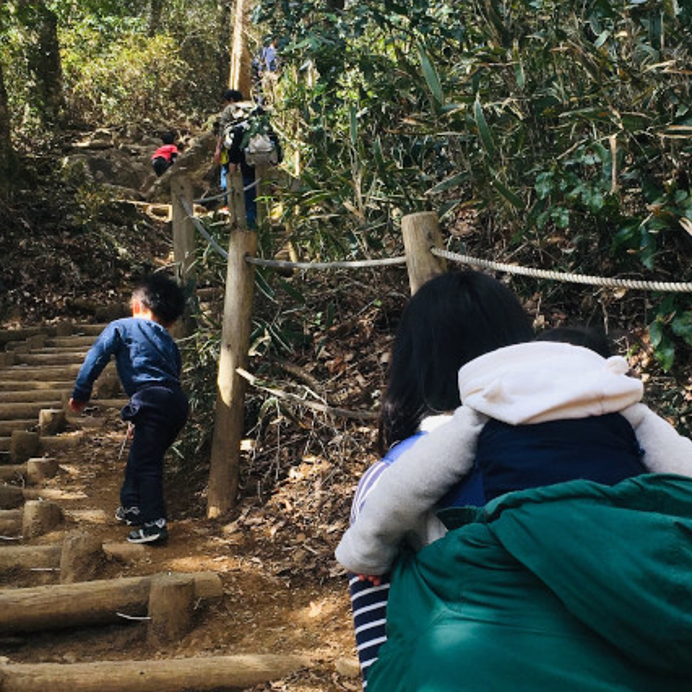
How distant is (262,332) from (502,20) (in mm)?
1902

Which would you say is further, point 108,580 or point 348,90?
point 348,90

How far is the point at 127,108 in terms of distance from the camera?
17114 millimetres

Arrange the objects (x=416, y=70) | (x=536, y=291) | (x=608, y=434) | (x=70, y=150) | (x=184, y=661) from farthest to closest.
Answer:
(x=70, y=150), (x=416, y=70), (x=536, y=291), (x=184, y=661), (x=608, y=434)

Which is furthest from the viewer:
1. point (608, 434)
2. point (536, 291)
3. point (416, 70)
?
point (416, 70)

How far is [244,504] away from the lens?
5.74m

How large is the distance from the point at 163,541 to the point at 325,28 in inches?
133

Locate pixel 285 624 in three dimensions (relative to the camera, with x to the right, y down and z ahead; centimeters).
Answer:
(-23, 106, 463)

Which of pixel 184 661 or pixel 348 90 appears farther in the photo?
pixel 348 90

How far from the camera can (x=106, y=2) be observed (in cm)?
1668

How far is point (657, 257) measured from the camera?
4797mm

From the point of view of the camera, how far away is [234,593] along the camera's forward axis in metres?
4.82

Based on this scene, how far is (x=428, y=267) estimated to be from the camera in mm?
4090

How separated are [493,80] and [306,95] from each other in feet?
6.44

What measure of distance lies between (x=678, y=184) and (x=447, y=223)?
5.37ft

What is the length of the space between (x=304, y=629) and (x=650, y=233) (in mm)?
1985

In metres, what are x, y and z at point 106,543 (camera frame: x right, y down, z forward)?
(-1.04, 0.86, 5.33)

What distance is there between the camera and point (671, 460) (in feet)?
5.84

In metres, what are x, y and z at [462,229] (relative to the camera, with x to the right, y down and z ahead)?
(0.57, -0.57, 6.04)

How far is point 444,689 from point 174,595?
3035 millimetres

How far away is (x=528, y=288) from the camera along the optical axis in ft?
17.1

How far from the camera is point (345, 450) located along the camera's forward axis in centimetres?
553
